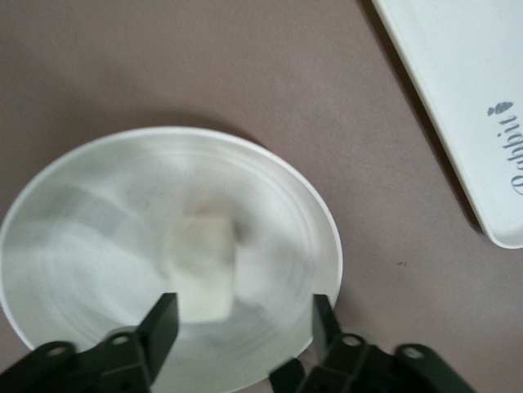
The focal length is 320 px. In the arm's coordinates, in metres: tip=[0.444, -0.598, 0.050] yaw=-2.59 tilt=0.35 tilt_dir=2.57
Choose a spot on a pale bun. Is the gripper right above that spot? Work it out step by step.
Pale bun: pixel (203, 265)
Going straight down, the gripper lands at: (238, 280)
Gap right in the picture: about -0.019 m
Gap up in the picture: about 0.014 m
Picture right, in the arm's axes = (cos(yaw), sin(yaw)) = (cos(-2.59), sin(-2.59)) = (-0.852, -0.524)
Picture up, in the arm's axes = (-sin(yaw), cos(yaw)) = (0.524, -0.852)
Move = gap right * picture right + gap up * picture up = -0.019 * (-0.852, -0.524) + 0.014 * (0.524, -0.852) = (0.024, -0.002) m
Target = tip + move = (0.444, -0.598) + (0.024, -0.002) = (0.468, -0.600) m
Distance to move = sqrt(0.024^2 + (-0.002)^2) = 0.024 m
Lined up (within 0.02 m)? 0.024 >= 0.02, so no
